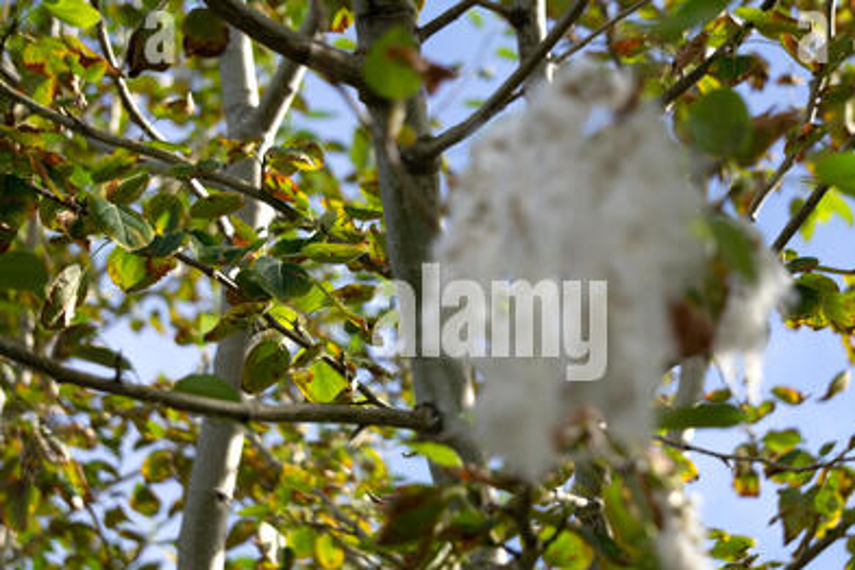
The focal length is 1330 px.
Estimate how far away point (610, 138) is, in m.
0.435
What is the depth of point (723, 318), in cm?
44.0
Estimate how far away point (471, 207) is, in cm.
46.6
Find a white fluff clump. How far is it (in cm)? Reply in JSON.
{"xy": [586, 229], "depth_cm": 42.5}
